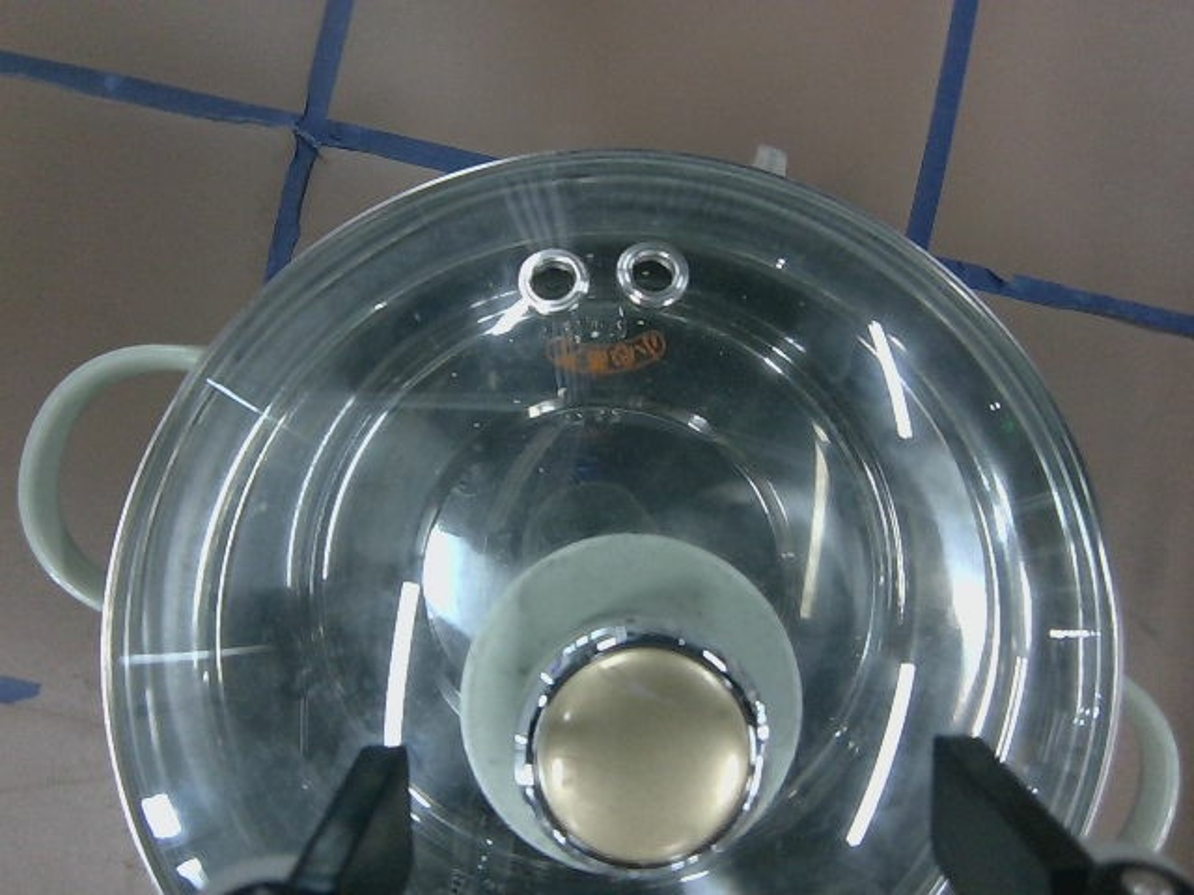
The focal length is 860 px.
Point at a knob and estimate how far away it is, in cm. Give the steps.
Location: (646, 750)
Endpoints: (564, 834), (722, 676)
Apparent span = √((722 − 564)² + (834 − 676)²) = 223 px
Physical span ≈ 3.7 cm
Depth = focal length × physical span / apparent span = 860 × 3.7 / 223 = 14.3 cm
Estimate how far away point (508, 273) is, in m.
0.213
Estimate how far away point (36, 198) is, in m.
0.329
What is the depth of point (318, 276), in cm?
19.7
